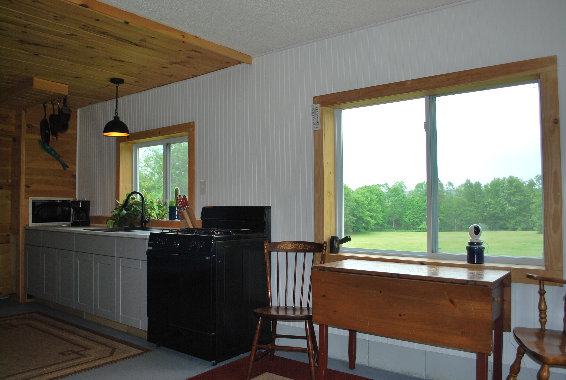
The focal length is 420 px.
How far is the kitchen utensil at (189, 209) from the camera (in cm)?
393.3
